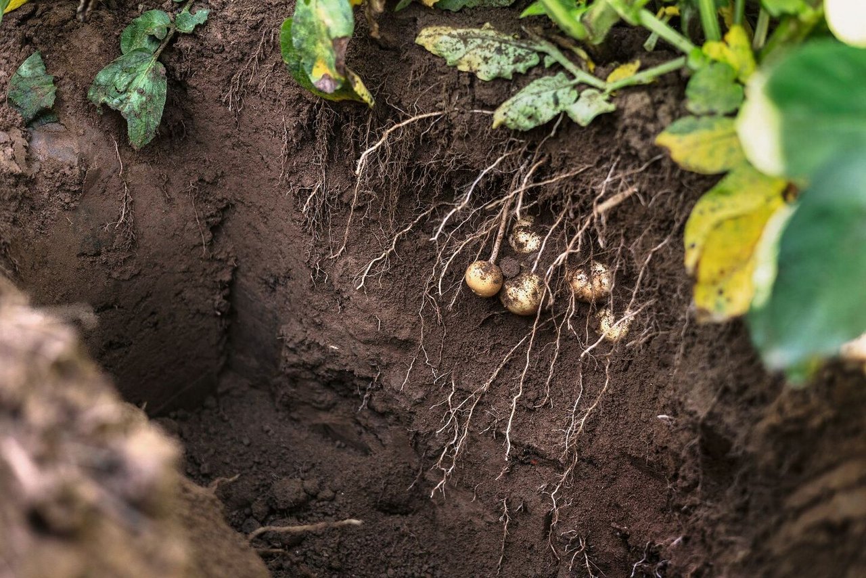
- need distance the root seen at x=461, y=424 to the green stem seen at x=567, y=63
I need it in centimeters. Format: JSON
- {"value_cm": 27.5}
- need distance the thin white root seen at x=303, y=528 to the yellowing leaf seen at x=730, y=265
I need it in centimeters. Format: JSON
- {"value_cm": 36.3}
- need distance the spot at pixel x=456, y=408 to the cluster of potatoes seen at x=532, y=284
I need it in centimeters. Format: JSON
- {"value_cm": 11.0}
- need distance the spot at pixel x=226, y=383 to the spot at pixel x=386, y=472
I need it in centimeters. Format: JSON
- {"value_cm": 19.7}
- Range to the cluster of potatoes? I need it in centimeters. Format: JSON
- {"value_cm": 75.5}
